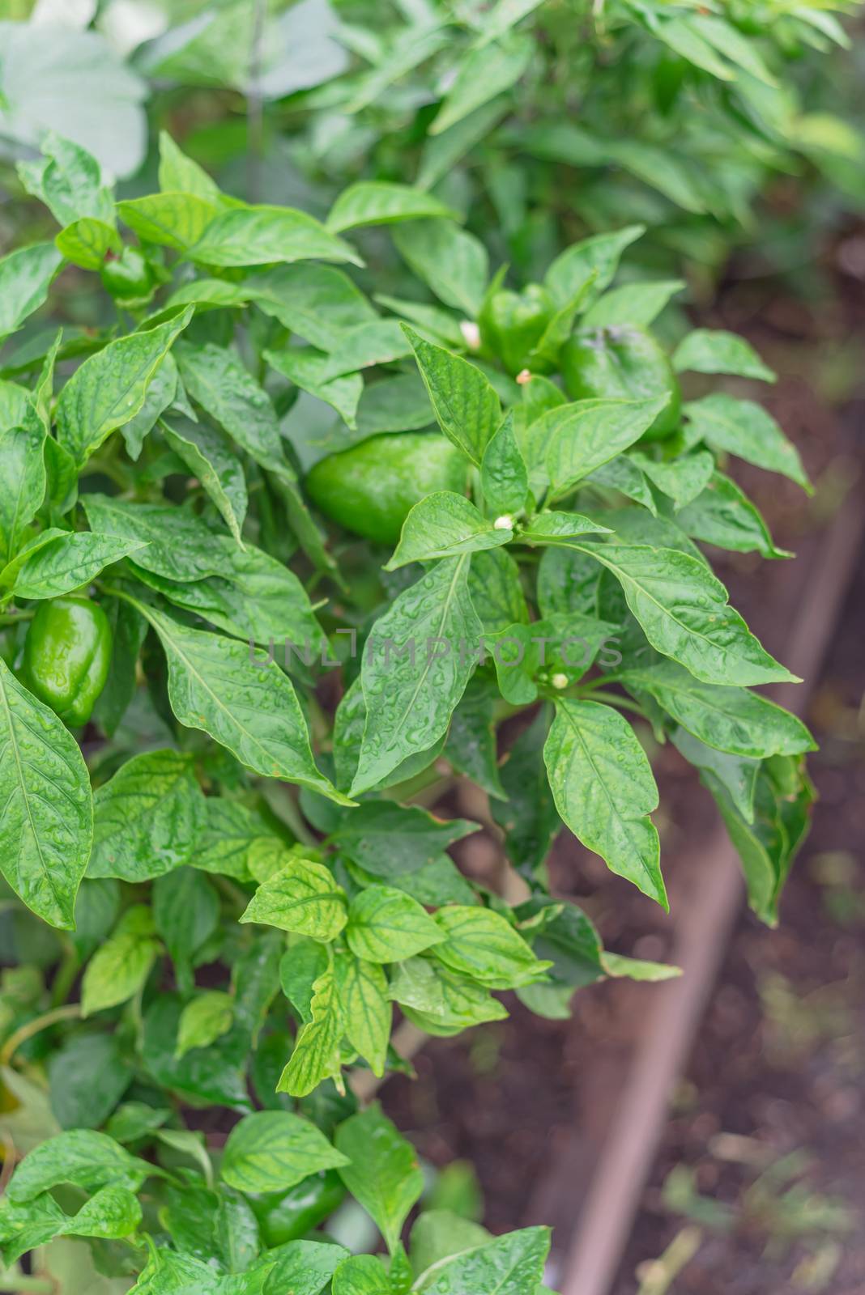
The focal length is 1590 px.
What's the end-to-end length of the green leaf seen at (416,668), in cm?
approx. 9.8cm
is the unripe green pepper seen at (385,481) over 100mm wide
no
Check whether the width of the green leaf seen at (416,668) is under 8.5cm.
yes
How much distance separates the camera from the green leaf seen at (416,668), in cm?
approx. 61.0cm
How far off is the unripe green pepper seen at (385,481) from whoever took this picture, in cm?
approx. 68.6cm
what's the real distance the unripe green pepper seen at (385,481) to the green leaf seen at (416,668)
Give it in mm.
approx. 111mm
